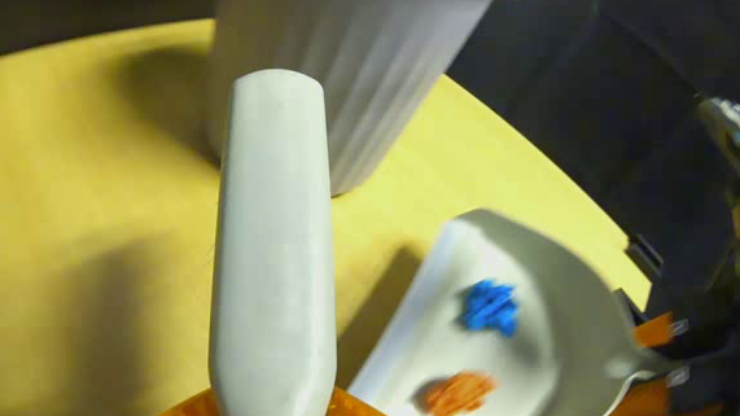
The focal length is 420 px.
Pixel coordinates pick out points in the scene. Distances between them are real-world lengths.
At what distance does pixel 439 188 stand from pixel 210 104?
0.26 metres

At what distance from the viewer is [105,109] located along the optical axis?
1.065 ft

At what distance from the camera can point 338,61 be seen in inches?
9.75

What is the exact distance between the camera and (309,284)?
0.352ft

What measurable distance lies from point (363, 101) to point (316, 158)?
0.538ft

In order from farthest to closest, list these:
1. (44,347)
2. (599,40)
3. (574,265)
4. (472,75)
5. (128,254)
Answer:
(472,75) > (599,40) > (574,265) > (128,254) > (44,347)

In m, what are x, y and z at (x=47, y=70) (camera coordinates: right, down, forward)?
(-0.334, -0.172, 0.320)

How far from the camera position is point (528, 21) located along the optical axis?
2.451 feet

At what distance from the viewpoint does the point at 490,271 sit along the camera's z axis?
1.126ft

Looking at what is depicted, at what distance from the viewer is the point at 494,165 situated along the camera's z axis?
53.0cm

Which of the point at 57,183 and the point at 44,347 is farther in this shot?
the point at 57,183

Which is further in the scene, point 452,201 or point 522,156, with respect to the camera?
point 522,156

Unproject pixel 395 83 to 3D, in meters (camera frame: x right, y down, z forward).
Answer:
(0.021, -0.095, 0.271)

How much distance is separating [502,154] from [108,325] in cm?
51.9

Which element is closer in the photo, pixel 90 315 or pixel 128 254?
pixel 90 315

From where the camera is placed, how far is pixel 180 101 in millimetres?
373

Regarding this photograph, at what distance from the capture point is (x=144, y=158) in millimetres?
309

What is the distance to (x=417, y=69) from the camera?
10.41 inches

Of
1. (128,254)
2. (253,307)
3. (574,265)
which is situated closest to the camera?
(253,307)

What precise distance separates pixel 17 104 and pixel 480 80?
86.7 centimetres

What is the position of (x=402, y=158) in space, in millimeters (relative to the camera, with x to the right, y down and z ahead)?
(37, -61, 455)

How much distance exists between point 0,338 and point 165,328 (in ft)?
0.37

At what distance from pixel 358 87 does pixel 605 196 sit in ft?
2.96
